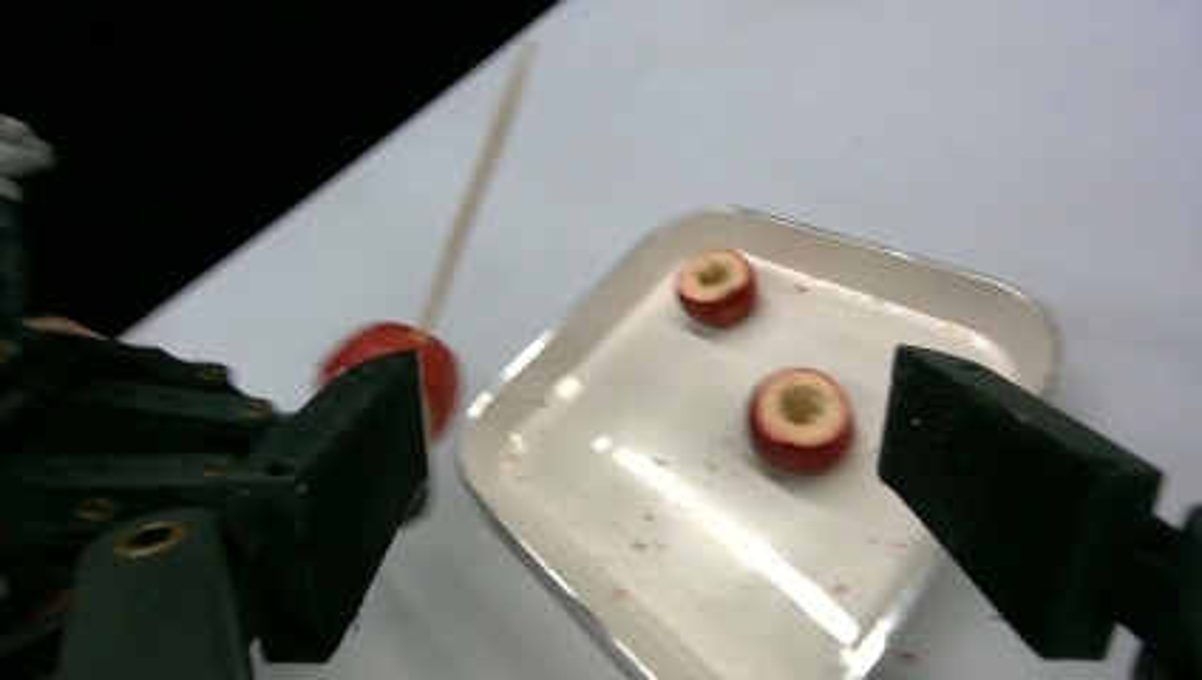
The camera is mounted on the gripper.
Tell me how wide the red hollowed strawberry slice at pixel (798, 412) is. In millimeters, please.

27 millimeters

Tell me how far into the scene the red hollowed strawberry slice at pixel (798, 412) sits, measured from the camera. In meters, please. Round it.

0.18 meters

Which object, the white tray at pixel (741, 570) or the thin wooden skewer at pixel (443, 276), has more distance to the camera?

the thin wooden skewer

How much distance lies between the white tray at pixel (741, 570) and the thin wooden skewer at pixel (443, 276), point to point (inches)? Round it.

9 inches

